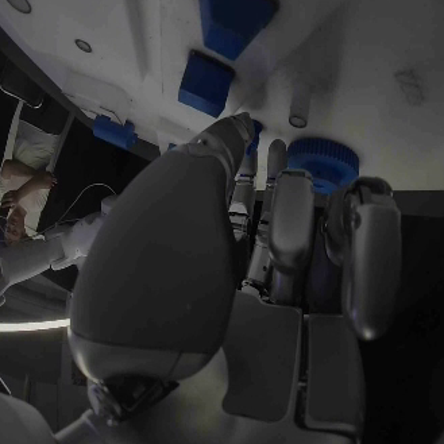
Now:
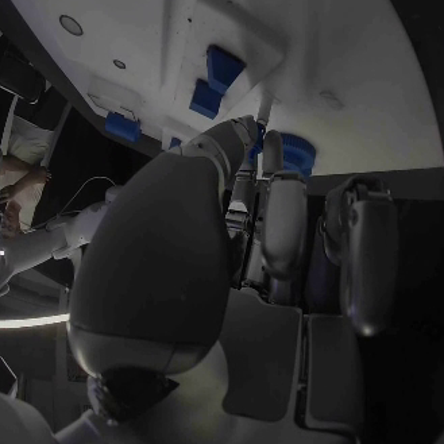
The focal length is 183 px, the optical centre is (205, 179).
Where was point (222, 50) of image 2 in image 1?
out of view
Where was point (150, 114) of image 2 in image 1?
[141, 115]
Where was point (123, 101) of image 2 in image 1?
[102, 100]
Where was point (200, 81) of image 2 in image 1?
[194, 54]
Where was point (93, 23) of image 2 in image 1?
out of view
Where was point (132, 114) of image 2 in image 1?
[116, 115]
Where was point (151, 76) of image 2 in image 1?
[125, 57]
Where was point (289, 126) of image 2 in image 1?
[331, 128]
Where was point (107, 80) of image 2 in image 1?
[84, 74]
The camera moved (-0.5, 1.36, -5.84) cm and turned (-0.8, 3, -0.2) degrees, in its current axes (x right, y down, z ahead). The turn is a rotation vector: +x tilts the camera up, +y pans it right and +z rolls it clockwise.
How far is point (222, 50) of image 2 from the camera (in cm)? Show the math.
Match in image 1: out of view, so can't triangulate
Depth ~ 9.8 cm
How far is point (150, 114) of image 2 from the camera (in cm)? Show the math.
Match in image 1: (141, 115)
Lens distortion: too large to triangulate
Depth ~ 26.8 cm
